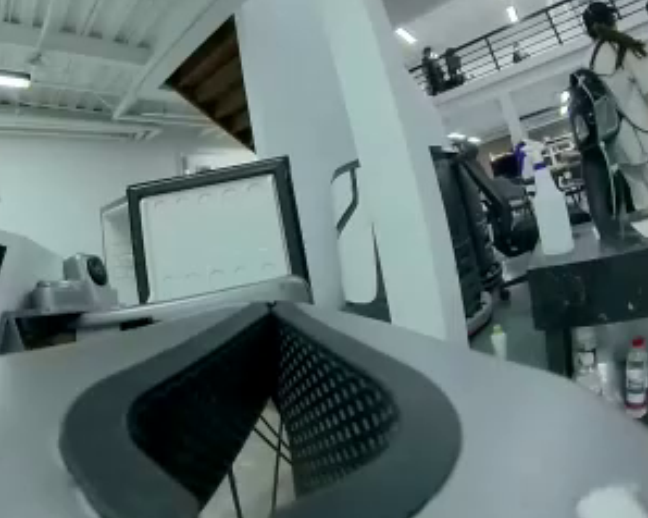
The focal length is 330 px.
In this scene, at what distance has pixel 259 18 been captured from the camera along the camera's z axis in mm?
1541

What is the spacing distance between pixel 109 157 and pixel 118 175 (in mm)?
228

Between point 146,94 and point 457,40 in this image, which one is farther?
point 457,40

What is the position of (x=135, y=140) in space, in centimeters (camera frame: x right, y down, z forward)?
(-224.6, -131.4, 332.7)

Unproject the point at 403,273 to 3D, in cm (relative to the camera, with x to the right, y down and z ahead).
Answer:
(26.5, 5.2, 113.1)

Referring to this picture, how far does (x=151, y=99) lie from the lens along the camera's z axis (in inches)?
105.96

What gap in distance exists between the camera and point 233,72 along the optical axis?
7.780ft

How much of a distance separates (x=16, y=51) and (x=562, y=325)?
10.734ft

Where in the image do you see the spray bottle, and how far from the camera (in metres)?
(555, 207), 0.681 metres

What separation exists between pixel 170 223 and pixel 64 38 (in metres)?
2.253

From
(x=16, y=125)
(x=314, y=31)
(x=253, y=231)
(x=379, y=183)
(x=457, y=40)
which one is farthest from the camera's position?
(x=457, y=40)

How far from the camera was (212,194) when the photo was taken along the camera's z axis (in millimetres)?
634

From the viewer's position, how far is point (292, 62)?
60.19 inches

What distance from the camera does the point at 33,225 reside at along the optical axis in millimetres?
2597

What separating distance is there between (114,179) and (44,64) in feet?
5.097

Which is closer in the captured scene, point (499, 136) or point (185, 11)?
point (185, 11)

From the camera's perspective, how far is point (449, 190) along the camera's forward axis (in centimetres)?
163.2

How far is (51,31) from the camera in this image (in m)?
1.430
